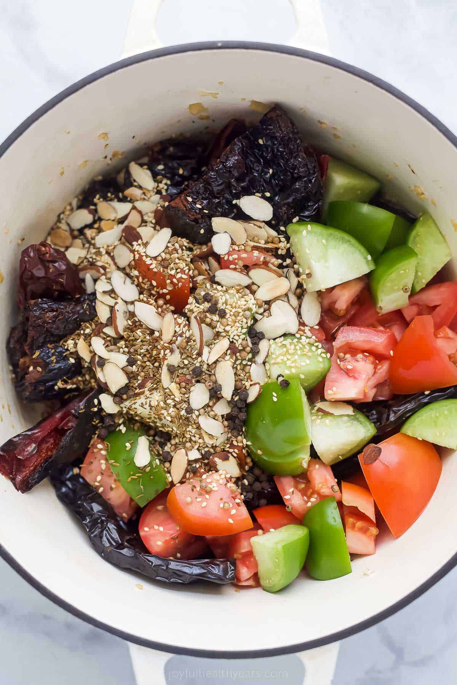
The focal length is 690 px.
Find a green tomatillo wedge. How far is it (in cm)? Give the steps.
Pixel: (279, 429)
Edge pixels: (278, 383), (280, 475)
Apparent size = √((280 − 278)² + (475 − 383)²) = 92 px
Real size ≈ 4.2 cm
Depth = focal length × real size / apparent size = 690 × 4.2 / 92 = 31.5 cm
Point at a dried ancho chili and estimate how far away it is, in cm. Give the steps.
Pixel: (127, 536)
Edge pixels: (51, 480), (231, 582)
Apparent size = √((231 − 51)² + (582 − 480)²) = 207 px
Real size ≈ 9.7 cm
Depth = focal length × real size / apparent size = 690 × 9.7 / 207 = 32.3 cm
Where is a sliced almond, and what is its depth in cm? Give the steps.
Pixel: (197, 333)
Edge pixels: (193, 314), (201, 356)
Apparent size = √((201 − 193)² + (356 − 314)²) = 43 px
Real size ≈ 2.0 cm
Depth = focal length × real size / apparent size = 690 × 2.0 / 43 = 32.1 cm
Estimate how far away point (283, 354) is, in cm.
32.3
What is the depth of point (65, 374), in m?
0.325
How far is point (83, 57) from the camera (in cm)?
37.0
